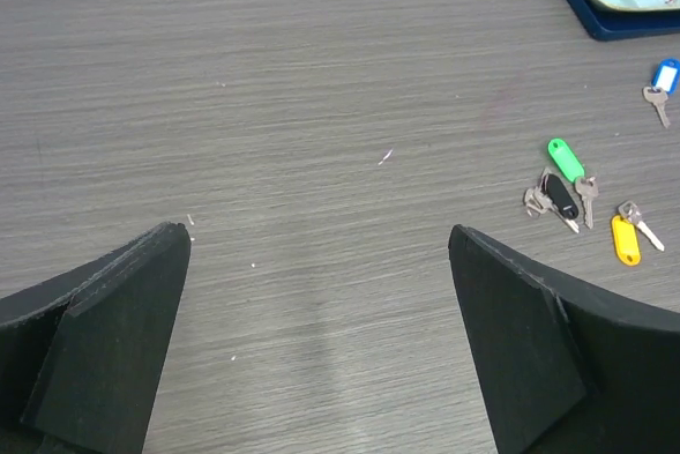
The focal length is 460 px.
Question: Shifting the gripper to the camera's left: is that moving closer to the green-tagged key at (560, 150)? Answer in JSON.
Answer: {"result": "no"}

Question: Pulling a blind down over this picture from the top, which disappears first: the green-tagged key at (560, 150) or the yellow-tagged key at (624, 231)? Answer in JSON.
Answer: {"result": "the green-tagged key"}

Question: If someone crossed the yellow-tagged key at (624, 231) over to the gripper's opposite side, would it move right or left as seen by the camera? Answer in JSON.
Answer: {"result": "left"}

